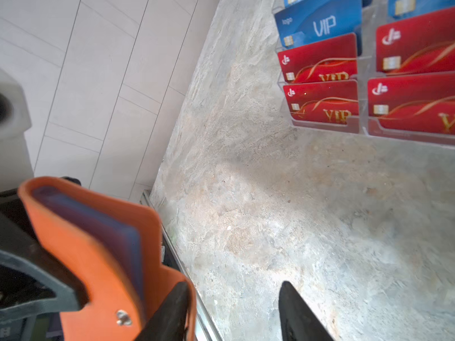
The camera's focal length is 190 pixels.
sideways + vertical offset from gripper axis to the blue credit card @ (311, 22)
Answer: right 8.1 cm, then up 13.5 cm
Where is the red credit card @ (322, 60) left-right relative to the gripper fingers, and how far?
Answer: right 9.4 cm
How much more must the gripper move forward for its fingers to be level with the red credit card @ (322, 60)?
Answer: roughly 15.8 cm
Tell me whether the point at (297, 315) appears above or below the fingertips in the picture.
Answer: below
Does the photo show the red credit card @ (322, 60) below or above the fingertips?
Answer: above
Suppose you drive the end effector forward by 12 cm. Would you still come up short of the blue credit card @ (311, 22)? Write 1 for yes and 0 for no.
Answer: 1
